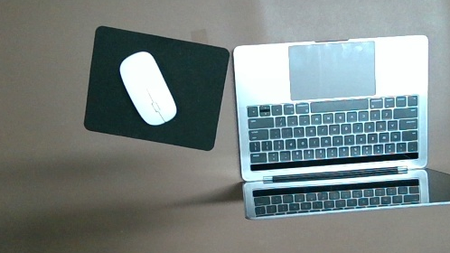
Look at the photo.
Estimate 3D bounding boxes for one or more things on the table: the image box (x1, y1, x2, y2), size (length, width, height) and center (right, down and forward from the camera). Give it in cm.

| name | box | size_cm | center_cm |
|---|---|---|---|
| silver laptop | [233, 35, 433, 219] | [30.2, 22.1, 18.0] | [17.0, -1.3, 45.9] |

